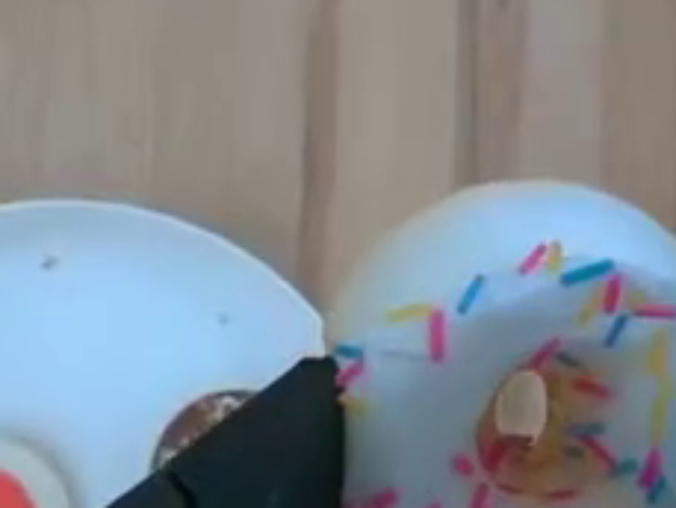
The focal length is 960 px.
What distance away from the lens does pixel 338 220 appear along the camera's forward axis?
29.7 cm

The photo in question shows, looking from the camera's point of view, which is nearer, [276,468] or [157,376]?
[276,468]

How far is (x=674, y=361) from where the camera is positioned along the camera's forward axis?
0.296ft

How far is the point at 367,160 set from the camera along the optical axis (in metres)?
0.298

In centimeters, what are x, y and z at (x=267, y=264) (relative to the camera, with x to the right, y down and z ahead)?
(-2.1, 0.3, 29.8)

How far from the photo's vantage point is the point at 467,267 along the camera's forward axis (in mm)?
93

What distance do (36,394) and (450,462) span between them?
0.740 feet

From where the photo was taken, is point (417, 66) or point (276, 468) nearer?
point (276, 468)

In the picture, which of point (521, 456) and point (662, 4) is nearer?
point (521, 456)

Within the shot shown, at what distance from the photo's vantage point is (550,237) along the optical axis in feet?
0.306

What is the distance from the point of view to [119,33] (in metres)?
0.306

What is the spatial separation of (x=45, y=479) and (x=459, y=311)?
0.717 feet

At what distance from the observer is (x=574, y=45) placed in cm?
29.7

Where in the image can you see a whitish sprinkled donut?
[529, 417]

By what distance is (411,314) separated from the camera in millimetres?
93

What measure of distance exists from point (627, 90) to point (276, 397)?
0.769 ft

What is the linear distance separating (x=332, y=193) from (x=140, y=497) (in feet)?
0.751

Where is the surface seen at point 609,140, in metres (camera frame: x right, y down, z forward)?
(0.086, -0.036, 0.294)
